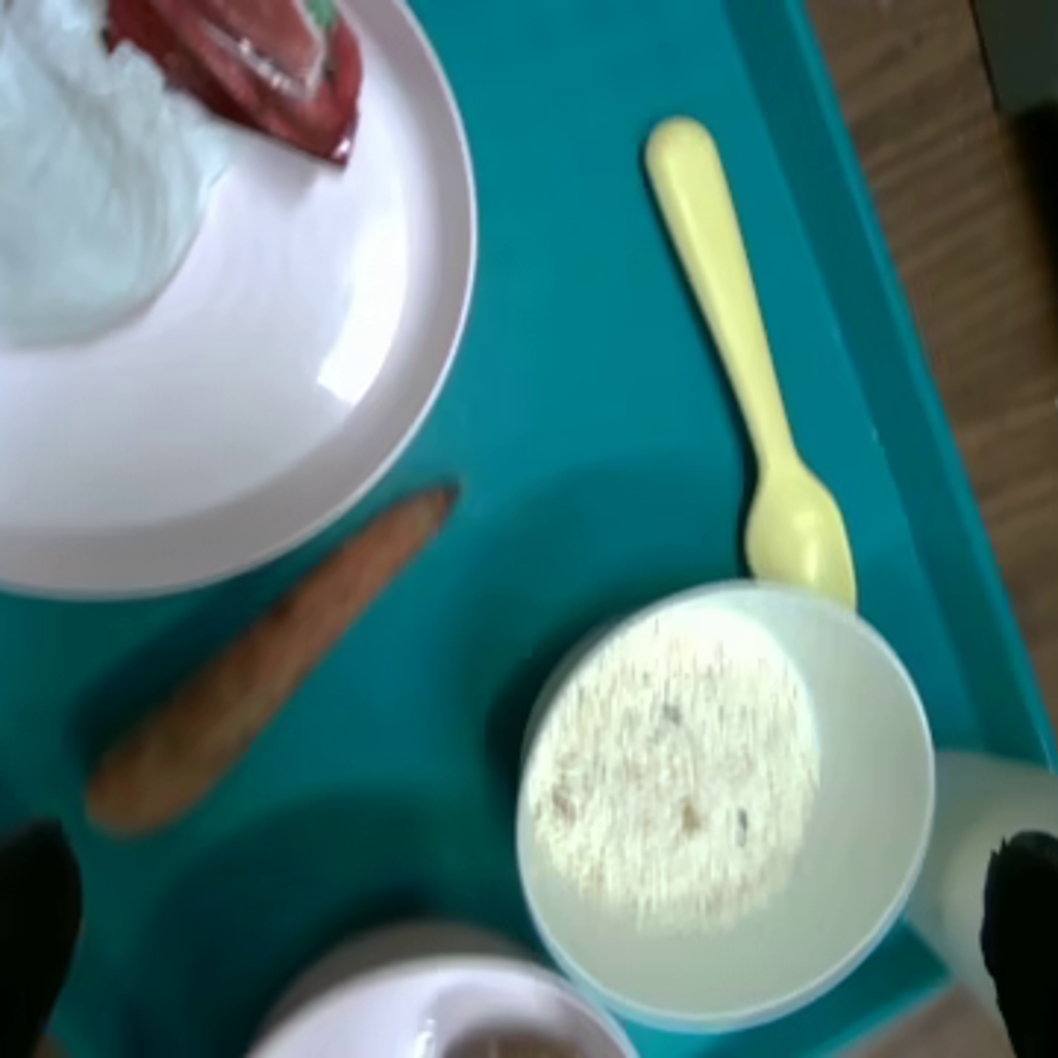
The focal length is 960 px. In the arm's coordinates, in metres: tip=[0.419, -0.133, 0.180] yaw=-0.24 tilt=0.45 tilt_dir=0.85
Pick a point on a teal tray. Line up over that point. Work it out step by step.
Teal tray: pixel (345, 839)
Going straight down, the gripper lands at: (388, 611)
Error right in the picture ≈ -0.011 m
Error up in the picture ≈ -0.067 m
Picture right, in the arm's axes = (cos(yaw), sin(yaw)) = (cos(-0.24), sin(-0.24)) = (0.971, -0.238)
Picture up, in the arm's axes = (-sin(yaw), cos(yaw)) = (0.238, 0.971)
Move = error right × picture right + error up × picture up = -0.011 × (0.971, -0.238) + (-0.067) × (0.238, 0.971) = (-0.027, -0.062) m
Goal = tip + move = (0.419, -0.133) + (-0.027, -0.062) = (0.392, -0.195) m
Length of the move = √((-0.027)² + (-0.062)²) = 0.068 m
Lined up to begin with (within 0.02 m)? 0.068 ≥ 0.02, so no
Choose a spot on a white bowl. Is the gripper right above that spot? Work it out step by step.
White bowl: pixel (718, 983)
Going straight down, the gripper lands at: (388, 611)
Error right in the picture ≈ 0.090 m
Error up in the picture ≈ -0.103 m
Picture right, in the arm's axes = (cos(yaw), sin(yaw)) = (cos(-0.24), sin(-0.24)) = (0.971, -0.238)
Picture up, in the arm's axes = (-sin(yaw), cos(yaw)) = (0.238, 0.971)
Move = error right × picture right + error up × picture up = 0.090 × (0.971, -0.238) + (-0.103) × (0.238, 0.971) = (0.063, -0.121) m
Goal = tip + move = (0.419, -0.133) + (0.063, -0.121) = (0.482, -0.254) m
Length of the move = √(0.063² + (-0.121)²) = 0.136 m
Lined up (within 0.02 m)? 0.136 ≥ 0.02, so no
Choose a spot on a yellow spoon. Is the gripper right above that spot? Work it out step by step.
Yellow spoon: pixel (797, 527)
Going straight down, the gripper lands at: (388, 611)
Error right in the picture ≈ 0.122 m
Error up in the picture ≈ 0.025 m
Picture right, in the arm's axes = (cos(yaw), sin(yaw)) = (cos(-0.24), sin(-0.24)) = (0.971, -0.238)
Picture up, in the arm's axes = (-sin(yaw), cos(yaw)) = (0.238, 0.971)
Move = error right × picture right + error up × picture up = 0.122 × (0.971, -0.238) + 0.025 × (0.238, 0.971) = (0.124, -0.005) m
Goal = tip + move = (0.419, -0.133) + (0.124, -0.005) = (0.543, -0.138) m
Length of the move = √(0.124² + (-0.005)²) = 0.124 m
Lined up (within 0.02 m)? 0.124 ≥ 0.02, so no
